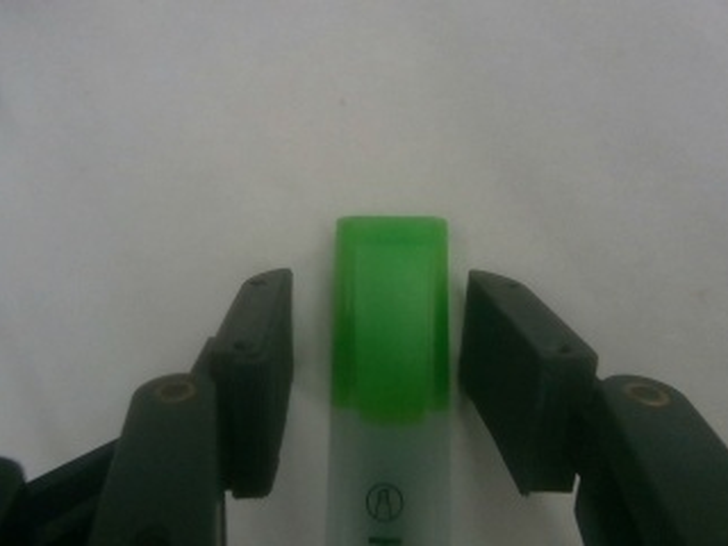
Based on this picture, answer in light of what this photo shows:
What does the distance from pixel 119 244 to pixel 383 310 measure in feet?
0.221

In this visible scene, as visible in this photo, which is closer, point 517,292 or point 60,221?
point 517,292

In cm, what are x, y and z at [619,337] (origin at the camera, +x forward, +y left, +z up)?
(11.3, -5.7, -1.4)

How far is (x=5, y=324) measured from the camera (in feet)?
0.374

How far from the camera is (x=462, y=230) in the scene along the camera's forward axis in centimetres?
11.6

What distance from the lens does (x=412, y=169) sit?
0.118 meters

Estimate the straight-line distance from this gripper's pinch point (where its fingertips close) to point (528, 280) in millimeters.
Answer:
36

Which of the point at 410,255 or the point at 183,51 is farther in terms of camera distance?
the point at 183,51

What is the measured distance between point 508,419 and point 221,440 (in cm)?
4.4

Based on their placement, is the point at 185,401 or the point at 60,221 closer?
the point at 185,401

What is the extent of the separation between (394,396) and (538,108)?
0.076 m

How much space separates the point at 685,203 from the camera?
4.59 inches

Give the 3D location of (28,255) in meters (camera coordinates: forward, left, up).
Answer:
(0.116, 0.083, 0.004)

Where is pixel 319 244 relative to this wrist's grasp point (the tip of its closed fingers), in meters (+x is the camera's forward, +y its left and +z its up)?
(0.003, 0.012, 0.015)

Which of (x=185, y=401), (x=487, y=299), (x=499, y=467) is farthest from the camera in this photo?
(x=499, y=467)

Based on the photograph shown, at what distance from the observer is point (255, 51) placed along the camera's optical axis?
4.82 inches

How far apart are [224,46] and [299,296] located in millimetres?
67

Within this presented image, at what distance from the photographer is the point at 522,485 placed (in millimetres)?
76

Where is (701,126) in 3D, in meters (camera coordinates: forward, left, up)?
(0.119, -0.078, 0.034)

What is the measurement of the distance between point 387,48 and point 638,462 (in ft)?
0.340

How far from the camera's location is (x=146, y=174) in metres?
0.119

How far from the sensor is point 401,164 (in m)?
0.118

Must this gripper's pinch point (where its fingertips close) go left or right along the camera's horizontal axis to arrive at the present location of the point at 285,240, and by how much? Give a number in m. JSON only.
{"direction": "left", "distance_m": 0.020}

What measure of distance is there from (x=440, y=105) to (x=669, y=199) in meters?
0.057

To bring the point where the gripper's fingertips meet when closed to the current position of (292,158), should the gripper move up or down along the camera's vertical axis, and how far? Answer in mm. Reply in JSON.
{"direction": "up", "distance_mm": 36}

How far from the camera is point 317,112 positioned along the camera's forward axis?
0.394 feet

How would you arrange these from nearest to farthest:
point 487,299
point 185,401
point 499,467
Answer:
point 185,401 < point 487,299 < point 499,467
